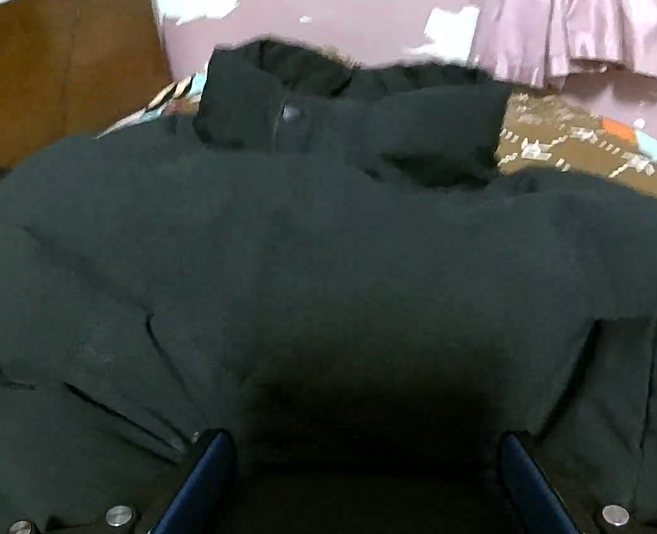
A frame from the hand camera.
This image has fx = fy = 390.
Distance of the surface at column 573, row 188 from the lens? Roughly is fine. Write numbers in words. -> Nineteen centimetres
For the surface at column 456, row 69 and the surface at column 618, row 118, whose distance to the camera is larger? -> The surface at column 618, row 118
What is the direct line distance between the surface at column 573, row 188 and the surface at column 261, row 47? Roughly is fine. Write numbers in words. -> Twenty-five centimetres
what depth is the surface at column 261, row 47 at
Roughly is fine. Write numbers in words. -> Twenty-seven centimetres
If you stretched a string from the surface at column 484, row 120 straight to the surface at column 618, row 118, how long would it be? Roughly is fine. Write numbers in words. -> Eighty-two centimetres
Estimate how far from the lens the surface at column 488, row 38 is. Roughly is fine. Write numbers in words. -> Seventy-four centimetres
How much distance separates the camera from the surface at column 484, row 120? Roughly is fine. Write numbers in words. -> Twenty-three centimetres
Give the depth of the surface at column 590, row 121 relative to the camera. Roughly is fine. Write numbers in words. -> Thirty-six centimetres
